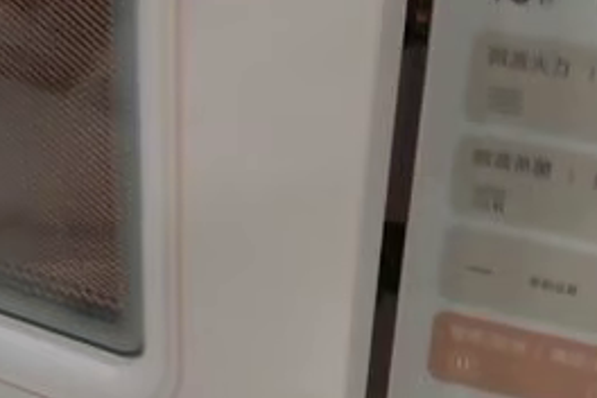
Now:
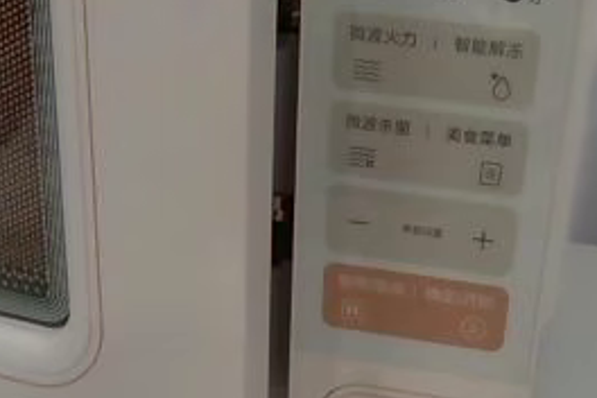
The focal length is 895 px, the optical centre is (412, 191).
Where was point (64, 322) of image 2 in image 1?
[138, 354]
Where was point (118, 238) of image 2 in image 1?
[202, 271]
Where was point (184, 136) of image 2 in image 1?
[285, 167]
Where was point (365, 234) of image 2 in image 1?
[485, 283]
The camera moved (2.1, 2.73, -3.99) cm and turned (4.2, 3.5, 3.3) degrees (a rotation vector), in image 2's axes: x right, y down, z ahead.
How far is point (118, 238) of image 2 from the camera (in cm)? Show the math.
Same point in image 1: (202, 271)
Lens distortion: small
Corrected for the turn = (202, 271) rotated by (-4.2, -3.5, -3.3) degrees = (148, 353)
Shift in y = 353 − 238 = 115 px
Pixels from centre = 353 − 191 = 162 px
Depth = (focal length × move down − pixels from centre × move ahead) ÷ shift = (895 × 2.73 − 162 × (-3.99)) ÷ 115 = (2443.35 − (-646.38)) ÷ 115 = 3089.73 ÷ 115 = 26.9 cm
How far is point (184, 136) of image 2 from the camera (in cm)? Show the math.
Same point in image 1: (285, 167)
Lens distortion: small
Corrected for the turn = (285, 167) rotated by (-4.2, -3.5, -3.3) degrees = (229, 242)
Shift in y = 242 − 136 = 106 px
Pixels from centre = 242 − 191 = 51 px
Depth = (focal length × move down − pixels from centre × move ahead) ÷ shift = (895 × 2.73 − 51 × (-3.99)) ÷ 106 = (2443.35 − (-203.49)) ÷ 106 = 2646.84 ÷ 106 = 25.0 cm
